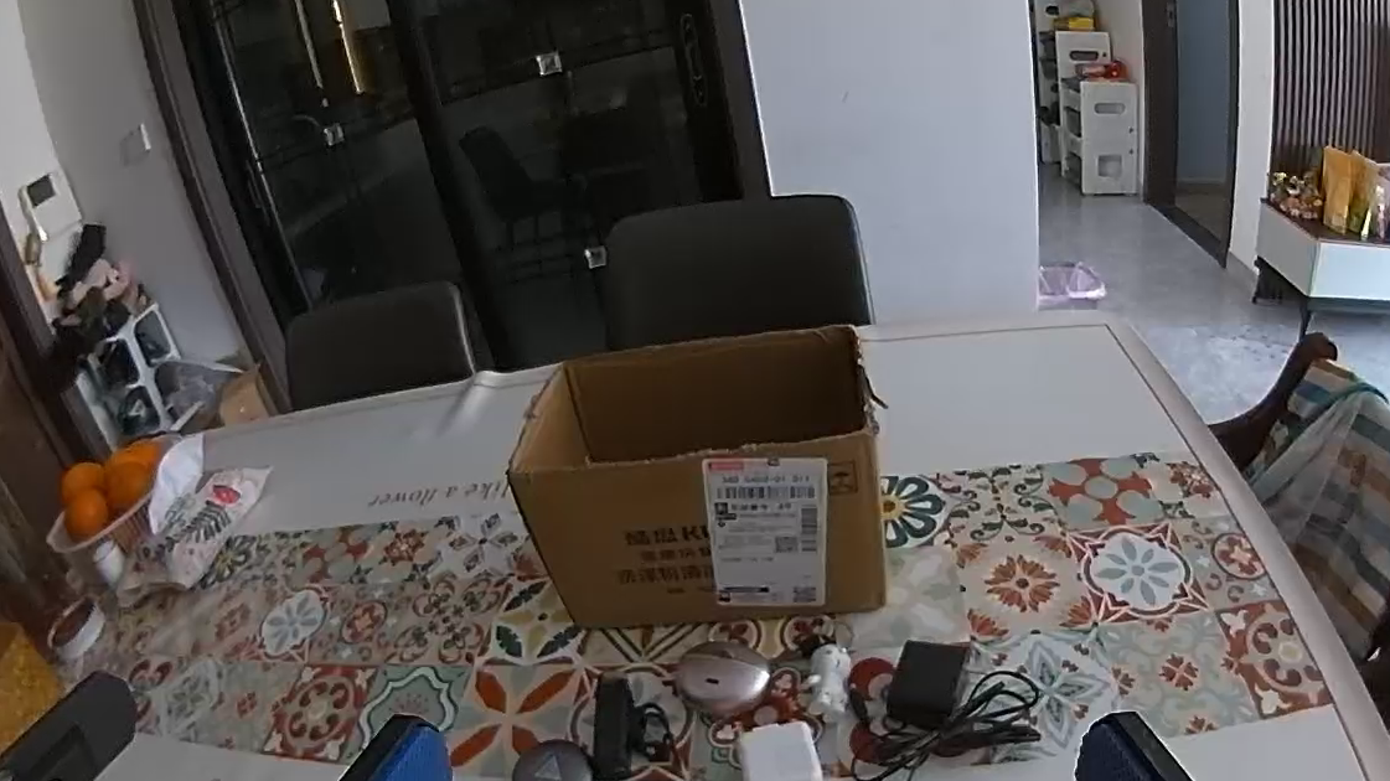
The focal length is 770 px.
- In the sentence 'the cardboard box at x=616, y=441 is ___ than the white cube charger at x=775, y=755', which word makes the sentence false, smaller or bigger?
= smaller
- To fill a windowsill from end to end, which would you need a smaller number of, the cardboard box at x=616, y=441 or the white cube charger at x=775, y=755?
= the cardboard box
